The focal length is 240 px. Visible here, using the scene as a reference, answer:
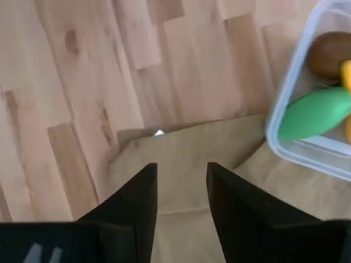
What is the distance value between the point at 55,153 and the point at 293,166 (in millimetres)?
322

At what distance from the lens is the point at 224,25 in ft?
1.015

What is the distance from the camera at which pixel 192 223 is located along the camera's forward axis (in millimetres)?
325

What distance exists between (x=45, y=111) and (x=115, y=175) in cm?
13.1

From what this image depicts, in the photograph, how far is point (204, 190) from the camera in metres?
0.319

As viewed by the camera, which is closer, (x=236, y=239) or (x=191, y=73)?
(x=236, y=239)

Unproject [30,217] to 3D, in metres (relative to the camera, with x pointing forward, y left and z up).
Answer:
(0.327, 0.208, -0.123)

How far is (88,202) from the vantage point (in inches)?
12.85

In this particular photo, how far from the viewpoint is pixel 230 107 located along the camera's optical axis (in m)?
0.317

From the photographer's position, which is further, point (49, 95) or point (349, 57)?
point (49, 95)

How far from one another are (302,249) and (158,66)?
292 millimetres

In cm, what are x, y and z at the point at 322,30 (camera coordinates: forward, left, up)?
(30.9, -18.5, 12.8)

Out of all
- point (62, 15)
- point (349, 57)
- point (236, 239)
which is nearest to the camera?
point (236, 239)

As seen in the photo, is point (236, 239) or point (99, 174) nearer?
point (236, 239)

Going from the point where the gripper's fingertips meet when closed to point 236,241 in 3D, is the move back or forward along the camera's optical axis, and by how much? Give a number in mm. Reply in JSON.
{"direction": "back", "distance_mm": 35}

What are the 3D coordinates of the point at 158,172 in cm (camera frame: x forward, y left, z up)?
(31.7, 2.2, -5.5)

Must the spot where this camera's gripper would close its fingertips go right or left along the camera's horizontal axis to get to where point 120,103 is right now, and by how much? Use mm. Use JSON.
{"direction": "left", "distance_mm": 78}

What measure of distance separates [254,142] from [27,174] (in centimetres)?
31.4

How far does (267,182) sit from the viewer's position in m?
0.321

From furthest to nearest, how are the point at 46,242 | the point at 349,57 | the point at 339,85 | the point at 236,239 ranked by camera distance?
the point at 339,85 > the point at 349,57 > the point at 236,239 > the point at 46,242

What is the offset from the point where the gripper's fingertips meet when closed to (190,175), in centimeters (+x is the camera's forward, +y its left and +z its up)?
(20.5, -1.5, -3.9)

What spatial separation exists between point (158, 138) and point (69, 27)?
0.621 feet

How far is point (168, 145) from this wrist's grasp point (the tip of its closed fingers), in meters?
0.200

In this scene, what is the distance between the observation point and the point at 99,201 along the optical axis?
0.326 m

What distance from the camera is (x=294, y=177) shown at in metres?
0.321

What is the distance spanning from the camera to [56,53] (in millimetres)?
310
